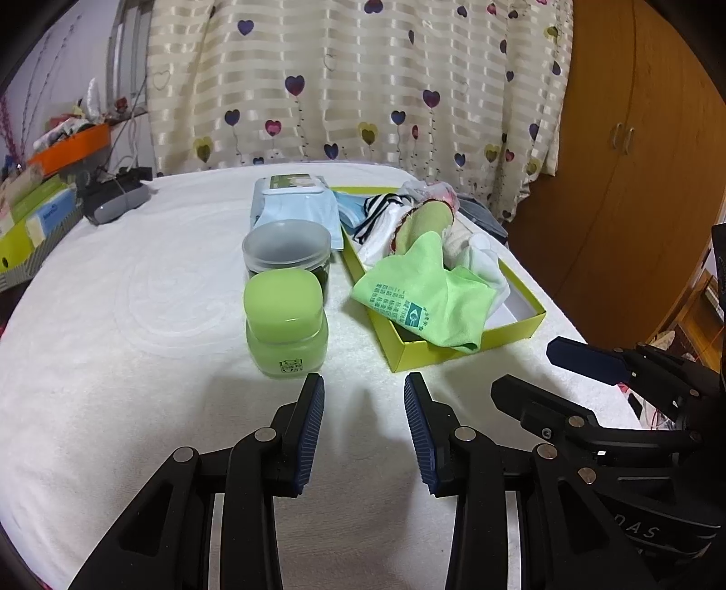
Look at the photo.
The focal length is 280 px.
Find the depth of the point at (399, 227). Report lengths in cm. No need to be exact. Digits only.

25

what depth is the point at (218, 370) at
Report lengths in cm. No need to be exact. Digits only.

18

So how far away from us is the point at (247, 415) in this picture? Report lengths in cm. No need to be exact. Digits only.

16

Identify whichever of the point at (229, 445) and the point at (527, 124) lies farther from the camera.

point at (527, 124)

